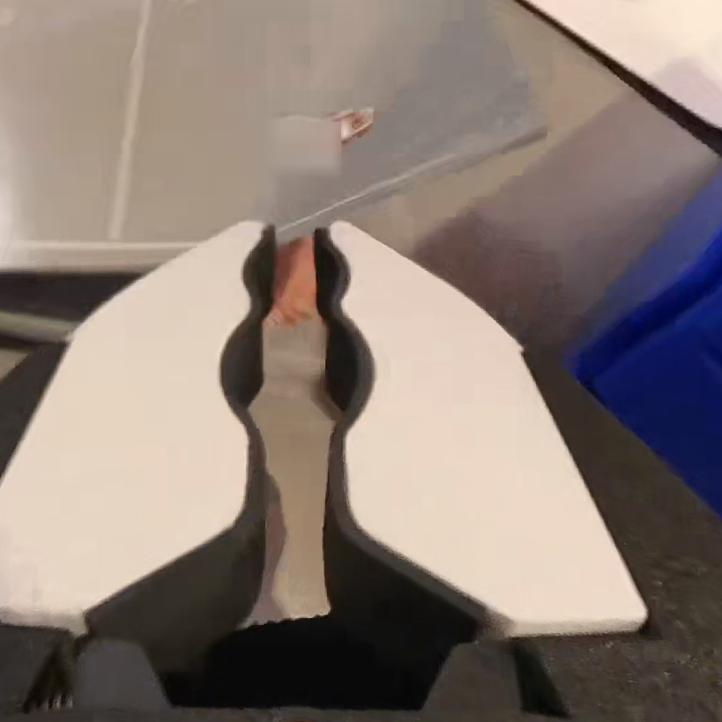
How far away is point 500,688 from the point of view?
0.063 metres

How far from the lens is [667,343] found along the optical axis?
13.6cm

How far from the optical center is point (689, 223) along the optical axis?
0.279 meters

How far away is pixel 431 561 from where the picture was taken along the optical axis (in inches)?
2.84

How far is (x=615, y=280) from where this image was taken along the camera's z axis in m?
0.280

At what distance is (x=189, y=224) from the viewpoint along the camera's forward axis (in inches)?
6.66

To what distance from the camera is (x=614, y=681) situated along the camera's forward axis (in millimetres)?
66
